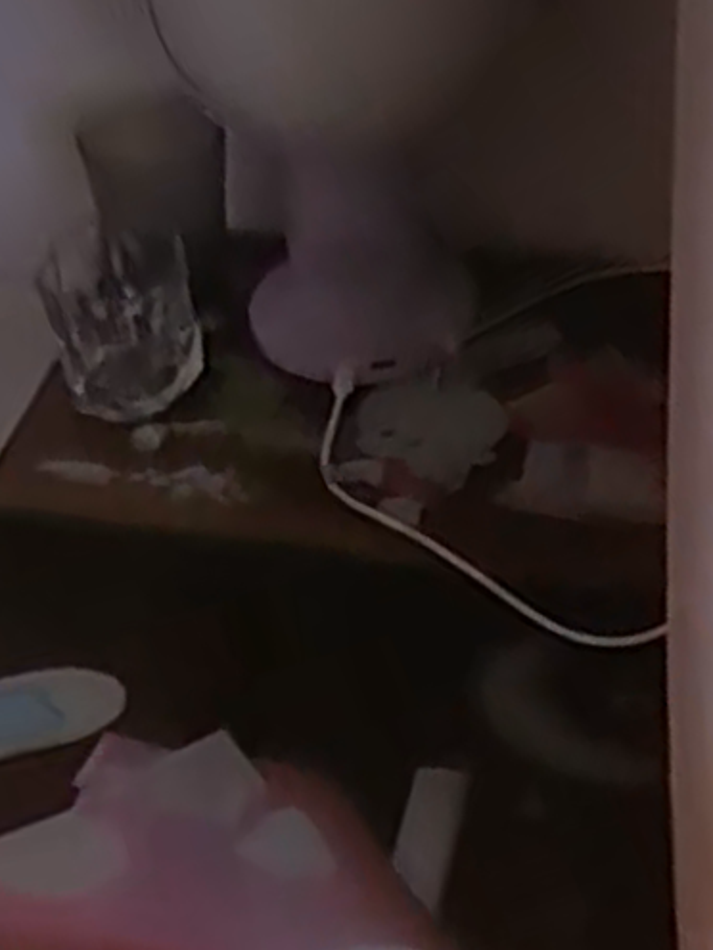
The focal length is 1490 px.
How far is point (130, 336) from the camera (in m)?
0.70
